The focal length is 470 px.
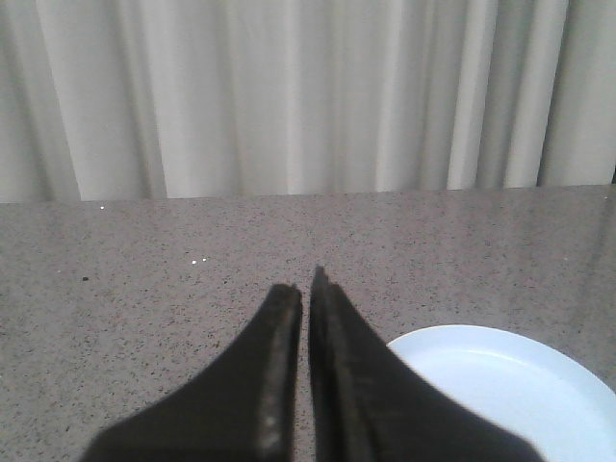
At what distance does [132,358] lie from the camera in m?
0.403

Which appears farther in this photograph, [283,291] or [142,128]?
[142,128]

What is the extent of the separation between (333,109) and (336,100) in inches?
0.50

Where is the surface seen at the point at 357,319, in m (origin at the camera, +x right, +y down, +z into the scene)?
(0.010, 0.023, 0.099)

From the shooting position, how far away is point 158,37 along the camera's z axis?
612mm

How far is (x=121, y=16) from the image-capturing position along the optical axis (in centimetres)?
62.6

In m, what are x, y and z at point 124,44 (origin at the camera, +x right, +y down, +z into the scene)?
(-0.249, -0.223, 0.643)

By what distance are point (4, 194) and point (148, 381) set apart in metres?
0.483

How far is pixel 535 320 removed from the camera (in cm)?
43.3

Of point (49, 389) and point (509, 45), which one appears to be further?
point (509, 45)

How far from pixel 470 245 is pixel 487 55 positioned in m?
0.260

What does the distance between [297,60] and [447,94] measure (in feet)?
0.708

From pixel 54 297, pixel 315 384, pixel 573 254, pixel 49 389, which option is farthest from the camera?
pixel 573 254

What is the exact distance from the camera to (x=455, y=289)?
0.480 metres

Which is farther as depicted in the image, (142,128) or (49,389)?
(142,128)

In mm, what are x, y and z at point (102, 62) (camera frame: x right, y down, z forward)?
(-277, -198, 639)

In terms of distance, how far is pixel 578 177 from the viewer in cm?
72.0

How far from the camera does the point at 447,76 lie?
65.7cm

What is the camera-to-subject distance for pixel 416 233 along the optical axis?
58.8 cm

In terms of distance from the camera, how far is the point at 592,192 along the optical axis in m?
0.686

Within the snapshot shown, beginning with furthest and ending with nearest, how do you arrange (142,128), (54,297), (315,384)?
1. (142,128)
2. (54,297)
3. (315,384)

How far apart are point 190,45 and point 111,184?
23.9 cm
